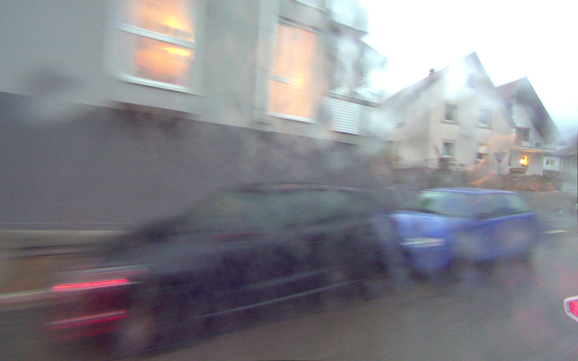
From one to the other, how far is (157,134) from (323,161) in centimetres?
436

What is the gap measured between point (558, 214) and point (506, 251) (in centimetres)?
1251

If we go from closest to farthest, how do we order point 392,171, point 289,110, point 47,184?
point 47,184, point 289,110, point 392,171

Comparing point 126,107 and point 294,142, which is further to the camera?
point 294,142

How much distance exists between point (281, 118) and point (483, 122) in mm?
21122

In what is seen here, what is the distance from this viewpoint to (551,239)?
813 centimetres

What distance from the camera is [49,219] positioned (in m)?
5.70

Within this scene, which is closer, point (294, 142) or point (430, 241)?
point (430, 241)

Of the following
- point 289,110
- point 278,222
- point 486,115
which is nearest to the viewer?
point 278,222

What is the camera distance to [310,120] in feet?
26.4

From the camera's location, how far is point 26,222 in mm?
5554

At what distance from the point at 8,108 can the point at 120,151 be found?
6.25 feet

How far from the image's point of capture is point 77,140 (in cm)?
588

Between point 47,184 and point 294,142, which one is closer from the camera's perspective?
point 47,184

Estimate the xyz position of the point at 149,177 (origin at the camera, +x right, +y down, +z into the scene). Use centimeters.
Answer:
(-306, -12, 639)

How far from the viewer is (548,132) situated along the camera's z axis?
33.1 m

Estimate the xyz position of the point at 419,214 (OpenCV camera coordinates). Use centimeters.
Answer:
(225, 54, 522)

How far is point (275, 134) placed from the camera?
25.0 ft

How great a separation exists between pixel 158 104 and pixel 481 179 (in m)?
20.4

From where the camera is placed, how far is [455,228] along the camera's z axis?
4.73 metres

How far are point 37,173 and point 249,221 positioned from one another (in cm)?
513

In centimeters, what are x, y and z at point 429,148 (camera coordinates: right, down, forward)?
(996, -235, 2134)

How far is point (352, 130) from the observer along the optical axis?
873 cm
